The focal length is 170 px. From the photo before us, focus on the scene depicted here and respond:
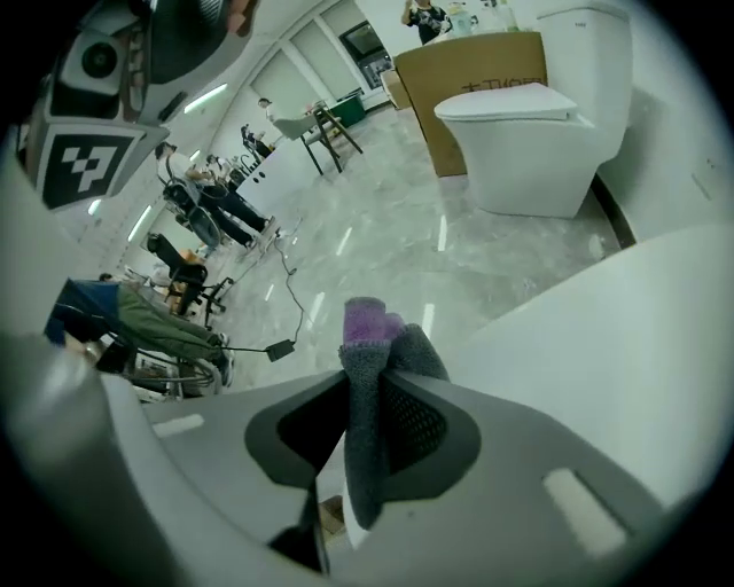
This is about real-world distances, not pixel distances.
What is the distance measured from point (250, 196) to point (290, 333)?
8.816ft

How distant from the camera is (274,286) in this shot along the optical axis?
1197 millimetres

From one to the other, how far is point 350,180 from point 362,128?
200.2 centimetres

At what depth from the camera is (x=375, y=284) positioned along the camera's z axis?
75.4cm

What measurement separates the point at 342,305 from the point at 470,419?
2.502 feet

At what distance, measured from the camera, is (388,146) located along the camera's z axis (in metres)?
1.460

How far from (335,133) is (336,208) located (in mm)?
2926

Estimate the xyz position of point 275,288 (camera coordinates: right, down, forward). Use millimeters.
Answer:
(-648, 18, 1175)

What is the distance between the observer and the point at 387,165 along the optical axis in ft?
4.061

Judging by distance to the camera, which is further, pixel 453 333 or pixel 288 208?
pixel 288 208

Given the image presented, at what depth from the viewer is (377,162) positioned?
1.351 metres

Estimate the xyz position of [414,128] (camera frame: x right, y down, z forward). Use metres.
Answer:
(0.523, -1.670, 1.432)

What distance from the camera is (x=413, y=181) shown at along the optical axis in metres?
0.966

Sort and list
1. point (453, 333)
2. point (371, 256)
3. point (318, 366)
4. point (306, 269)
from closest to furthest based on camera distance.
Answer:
1. point (453, 333)
2. point (318, 366)
3. point (371, 256)
4. point (306, 269)

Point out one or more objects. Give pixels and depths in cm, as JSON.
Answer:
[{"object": "grey cloth", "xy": [365, 384], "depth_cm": 9.4}]

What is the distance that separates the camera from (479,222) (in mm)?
627

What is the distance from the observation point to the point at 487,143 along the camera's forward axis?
1.215ft

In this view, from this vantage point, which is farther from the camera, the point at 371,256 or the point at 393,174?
the point at 393,174
